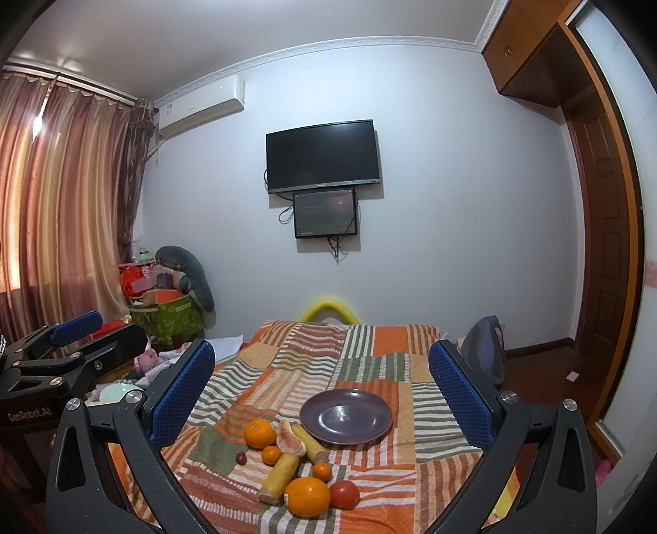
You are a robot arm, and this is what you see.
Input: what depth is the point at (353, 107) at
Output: 1.45 meters.
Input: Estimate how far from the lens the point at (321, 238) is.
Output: 1.61 meters.
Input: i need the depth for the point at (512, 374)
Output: 1.27 meters.
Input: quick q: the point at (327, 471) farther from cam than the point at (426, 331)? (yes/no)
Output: No.
